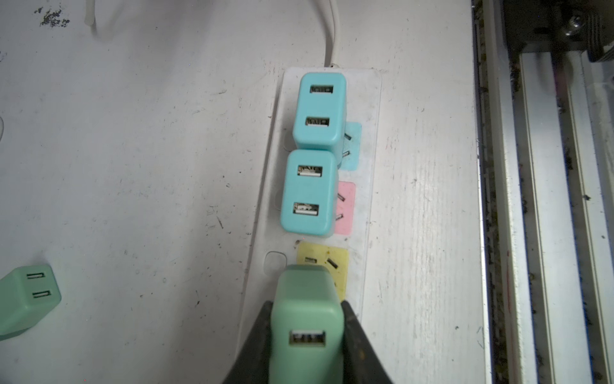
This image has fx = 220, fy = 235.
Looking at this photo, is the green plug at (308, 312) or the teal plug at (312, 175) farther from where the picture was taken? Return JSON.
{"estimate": "teal plug"}
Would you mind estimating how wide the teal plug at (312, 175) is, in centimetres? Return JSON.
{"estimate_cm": 2.7}
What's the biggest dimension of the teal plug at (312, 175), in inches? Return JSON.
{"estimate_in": 1.6}
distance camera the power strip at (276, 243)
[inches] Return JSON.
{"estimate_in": 5.7}
